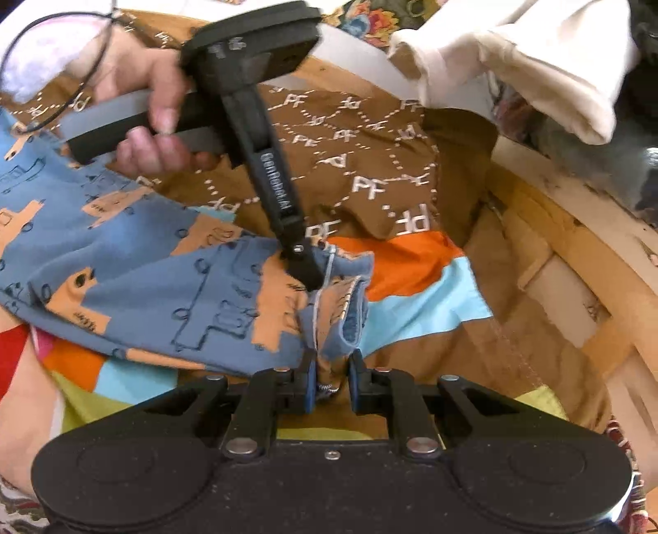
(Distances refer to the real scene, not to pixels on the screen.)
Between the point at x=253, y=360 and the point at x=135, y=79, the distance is 200 mm.
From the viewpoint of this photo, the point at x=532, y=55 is 178 mm away.
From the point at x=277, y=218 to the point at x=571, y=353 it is 217 mm.
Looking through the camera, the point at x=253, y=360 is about 152 mm away.
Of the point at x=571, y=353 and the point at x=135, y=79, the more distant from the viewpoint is the point at x=571, y=353.
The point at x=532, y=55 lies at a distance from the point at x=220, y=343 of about 344 mm.
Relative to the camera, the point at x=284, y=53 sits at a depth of 150 mm.
